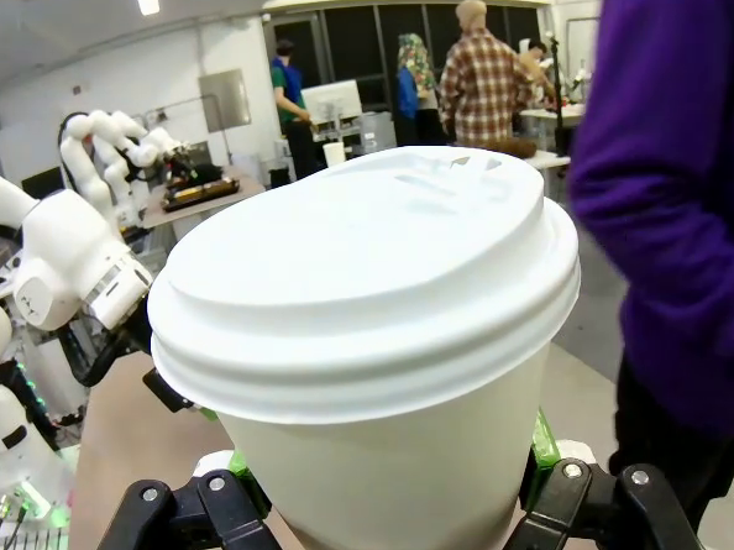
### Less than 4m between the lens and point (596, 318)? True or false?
true

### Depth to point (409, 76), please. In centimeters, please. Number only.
407.9

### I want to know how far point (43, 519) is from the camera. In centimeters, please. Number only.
59.9

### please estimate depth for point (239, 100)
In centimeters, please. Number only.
560.4

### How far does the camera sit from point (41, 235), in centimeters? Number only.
42.1

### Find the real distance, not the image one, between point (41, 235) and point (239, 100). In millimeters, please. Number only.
5834

